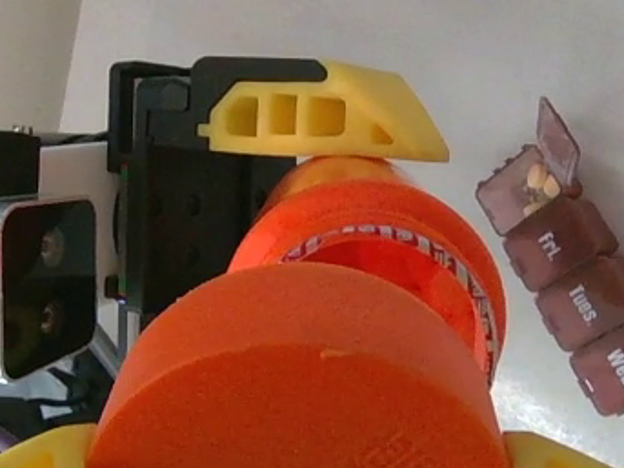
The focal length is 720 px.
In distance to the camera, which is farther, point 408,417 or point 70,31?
point 70,31

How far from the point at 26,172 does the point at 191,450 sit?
0.124 metres

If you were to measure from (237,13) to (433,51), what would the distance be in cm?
17.8

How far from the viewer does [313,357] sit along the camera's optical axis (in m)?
0.073

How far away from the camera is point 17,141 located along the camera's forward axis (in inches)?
6.91

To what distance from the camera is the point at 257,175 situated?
0.233 meters

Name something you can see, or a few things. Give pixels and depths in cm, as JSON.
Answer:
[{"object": "containers", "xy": [588, 295], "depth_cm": 29.7}]

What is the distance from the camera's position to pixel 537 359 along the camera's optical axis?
0.336 metres

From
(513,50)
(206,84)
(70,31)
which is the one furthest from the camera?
(70,31)

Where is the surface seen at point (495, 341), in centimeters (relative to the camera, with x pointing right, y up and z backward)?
(3.4, -2.0, -13.5)

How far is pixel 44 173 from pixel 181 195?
4.2 cm

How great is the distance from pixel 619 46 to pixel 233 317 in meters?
0.278

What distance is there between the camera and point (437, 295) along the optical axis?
12.7 centimetres

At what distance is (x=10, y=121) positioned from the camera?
0.755 meters

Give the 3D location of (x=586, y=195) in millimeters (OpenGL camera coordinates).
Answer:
(121, 17, -318)

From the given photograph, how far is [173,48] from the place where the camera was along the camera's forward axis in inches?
21.92

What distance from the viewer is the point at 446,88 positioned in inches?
14.56

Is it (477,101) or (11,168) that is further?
(477,101)
